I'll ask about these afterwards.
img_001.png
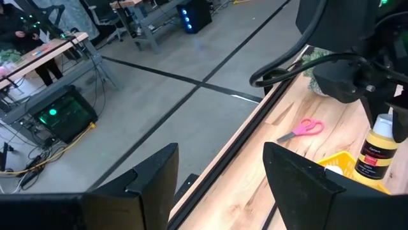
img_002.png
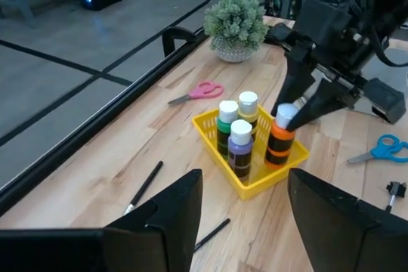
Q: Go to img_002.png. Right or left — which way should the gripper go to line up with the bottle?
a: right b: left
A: a: right
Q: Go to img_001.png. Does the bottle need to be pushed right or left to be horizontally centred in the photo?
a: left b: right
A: a: left
